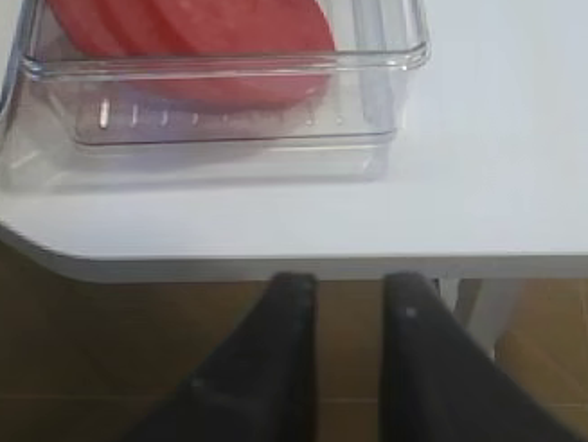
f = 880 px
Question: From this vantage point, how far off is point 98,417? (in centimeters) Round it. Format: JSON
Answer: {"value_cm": 108}

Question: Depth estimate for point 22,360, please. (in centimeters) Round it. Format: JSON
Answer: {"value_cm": 112}

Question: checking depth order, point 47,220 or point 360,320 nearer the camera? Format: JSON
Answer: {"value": "point 47,220"}

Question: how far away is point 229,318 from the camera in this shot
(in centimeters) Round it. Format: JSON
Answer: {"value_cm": 114}

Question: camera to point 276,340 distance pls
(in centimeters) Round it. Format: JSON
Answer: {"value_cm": 10}

